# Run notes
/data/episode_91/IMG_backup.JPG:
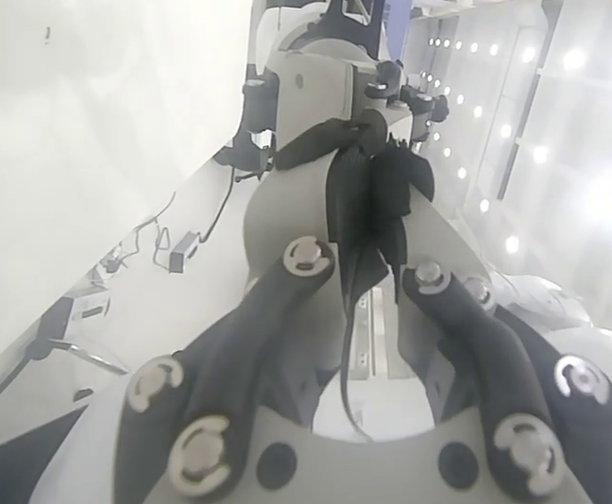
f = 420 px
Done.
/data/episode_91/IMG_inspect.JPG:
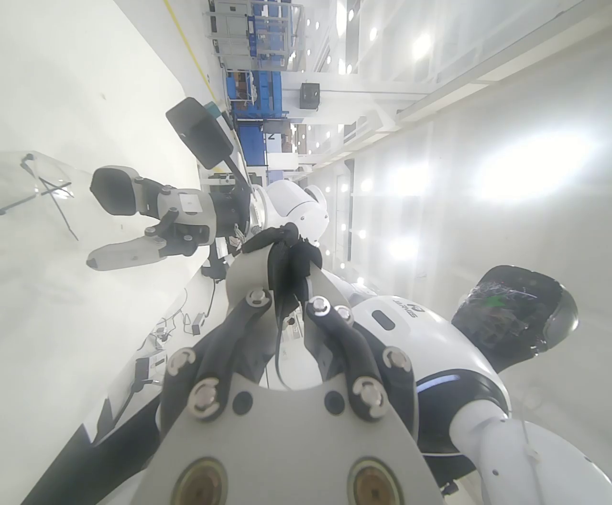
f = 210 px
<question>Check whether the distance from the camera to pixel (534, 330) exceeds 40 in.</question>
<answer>No</answer>
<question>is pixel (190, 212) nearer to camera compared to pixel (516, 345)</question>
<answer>Yes</answer>
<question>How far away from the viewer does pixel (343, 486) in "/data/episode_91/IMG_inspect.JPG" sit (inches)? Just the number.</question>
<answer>1.9</answer>
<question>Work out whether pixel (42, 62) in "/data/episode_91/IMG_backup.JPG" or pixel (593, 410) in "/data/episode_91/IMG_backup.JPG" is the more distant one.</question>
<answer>pixel (42, 62) in "/data/episode_91/IMG_backup.JPG"</answer>
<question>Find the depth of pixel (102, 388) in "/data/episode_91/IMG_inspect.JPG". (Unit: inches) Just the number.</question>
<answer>11.8</answer>
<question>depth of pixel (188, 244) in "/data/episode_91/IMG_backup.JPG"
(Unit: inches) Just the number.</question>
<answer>107.6</answer>
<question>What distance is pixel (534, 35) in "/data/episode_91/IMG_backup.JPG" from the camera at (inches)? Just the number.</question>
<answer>197.8</answer>
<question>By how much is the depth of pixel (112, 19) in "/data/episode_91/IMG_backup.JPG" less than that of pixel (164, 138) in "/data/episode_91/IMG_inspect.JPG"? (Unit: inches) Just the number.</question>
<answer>7.8</answer>
